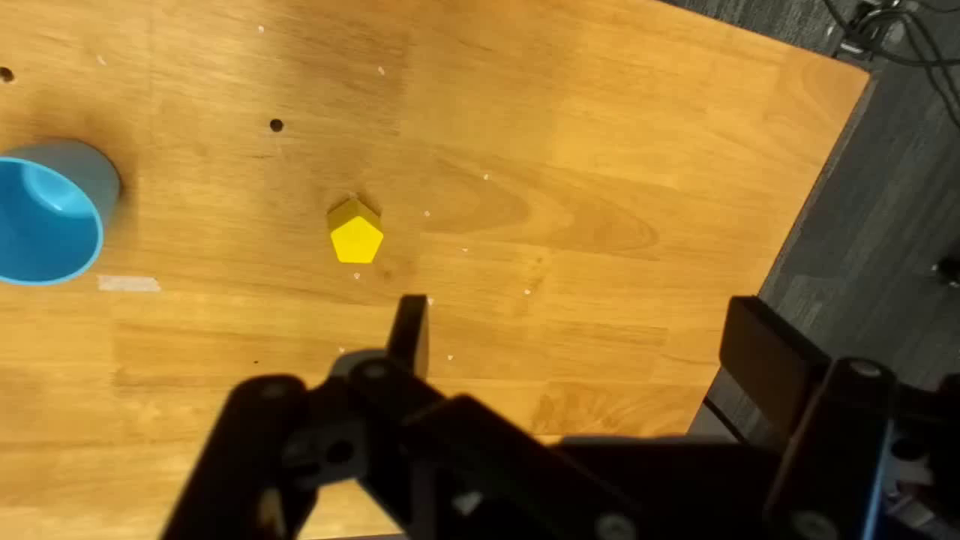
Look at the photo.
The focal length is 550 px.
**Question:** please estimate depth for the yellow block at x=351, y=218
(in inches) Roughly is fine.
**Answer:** 17 in.

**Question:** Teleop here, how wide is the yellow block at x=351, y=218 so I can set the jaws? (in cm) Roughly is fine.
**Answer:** 4 cm.

